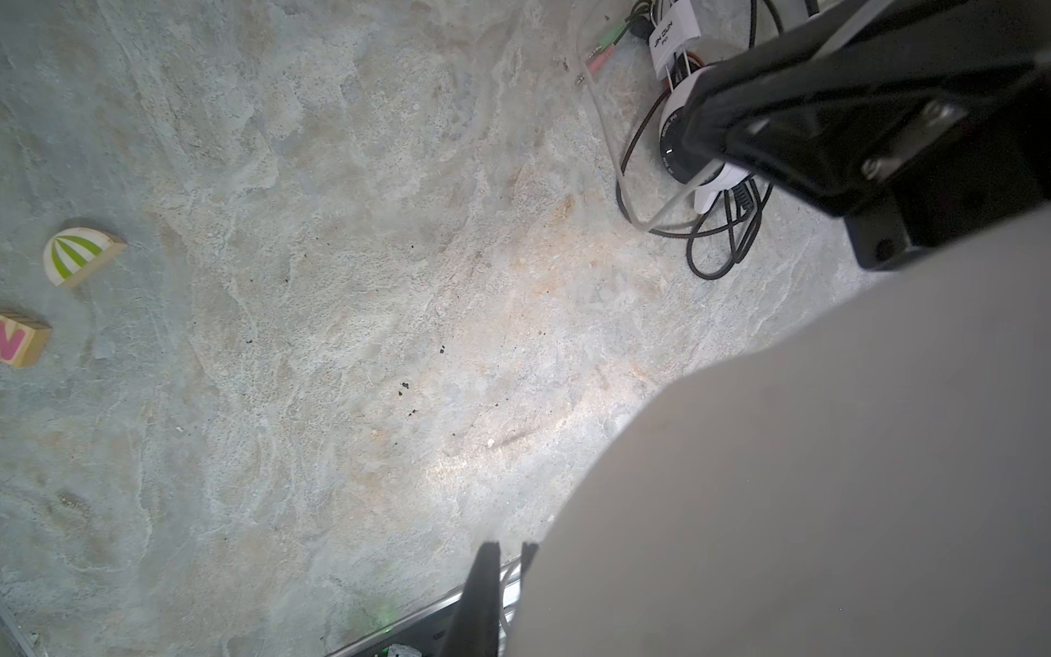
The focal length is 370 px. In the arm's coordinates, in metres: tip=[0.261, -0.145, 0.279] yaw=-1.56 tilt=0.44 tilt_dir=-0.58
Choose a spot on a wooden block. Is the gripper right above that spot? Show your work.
Wooden block: pixel (78, 249)
Spot straight below the gripper: (504, 563)
Error right in the image ≈ -0.252 m
Error up in the image ≈ 0.104 m
Image right, in the arm's axes = (cos(yaw), sin(yaw)) = (cos(-1.56), sin(-1.56)) = (0.011, -1.000)
Image up, in the arm's axes = (-sin(yaw), cos(yaw)) = (1.000, 0.011)
Move = error right × image right + error up × image up = -0.252 × (0.011, -1.000) + 0.104 × (1.000, 0.011) = (0.101, 0.253) m
New position = tip + move = (0.261, -0.145) + (0.101, 0.253) = (0.362, 0.108) m
Length of the move = √(0.101² + 0.253²) = 0.272 m
Lined up (within 0.02 m)? 0.272 ≥ 0.02, so no
